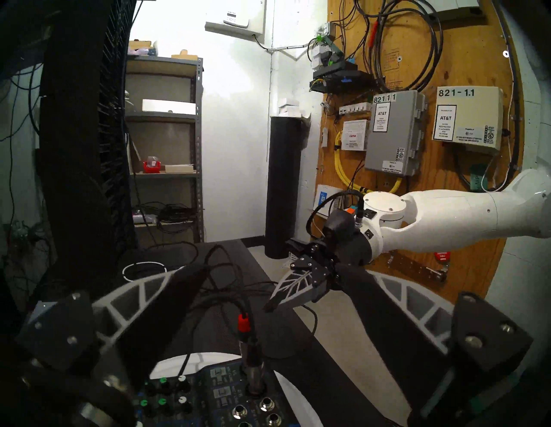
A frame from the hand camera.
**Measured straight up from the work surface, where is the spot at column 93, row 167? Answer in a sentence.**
The spot at column 93, row 167 is 0.235 m above the work surface.

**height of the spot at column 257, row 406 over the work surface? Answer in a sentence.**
Measured up from the work surface, the spot at column 257, row 406 is at 0.068 m.

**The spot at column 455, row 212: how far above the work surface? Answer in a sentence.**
Measured up from the work surface, the spot at column 455, row 212 is at 0.217 m.

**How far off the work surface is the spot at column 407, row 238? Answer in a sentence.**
Relative to the work surface, the height of the spot at column 407, row 238 is 0.165 m.

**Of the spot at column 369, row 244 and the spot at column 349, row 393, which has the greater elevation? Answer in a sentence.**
Of the spot at column 369, row 244 and the spot at column 349, row 393, the spot at column 369, row 244 is higher.

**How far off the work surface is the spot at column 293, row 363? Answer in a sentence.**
Measured up from the work surface, the spot at column 293, row 363 is at 0.000 m.

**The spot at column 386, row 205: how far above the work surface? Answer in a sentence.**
Measured up from the work surface, the spot at column 386, row 205 is at 0.207 m.

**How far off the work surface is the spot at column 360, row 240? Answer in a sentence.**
Measured up from the work surface, the spot at column 360, row 240 is at 0.164 m.

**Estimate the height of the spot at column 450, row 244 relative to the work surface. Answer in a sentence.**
The spot at column 450, row 244 is 0.163 m above the work surface.

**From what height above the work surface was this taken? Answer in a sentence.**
The camera is 0.276 m above the work surface.

